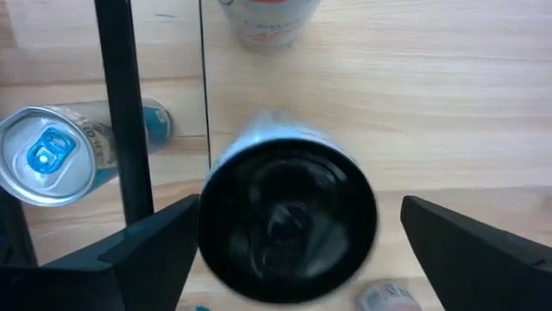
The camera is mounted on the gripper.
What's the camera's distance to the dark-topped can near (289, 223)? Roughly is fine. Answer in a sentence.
I'd estimate 0.09 m.
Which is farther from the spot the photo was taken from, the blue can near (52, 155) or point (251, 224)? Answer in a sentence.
The blue can near (52, 155), it's more distant.
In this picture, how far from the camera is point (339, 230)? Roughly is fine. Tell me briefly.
Roughly 0.10 m.
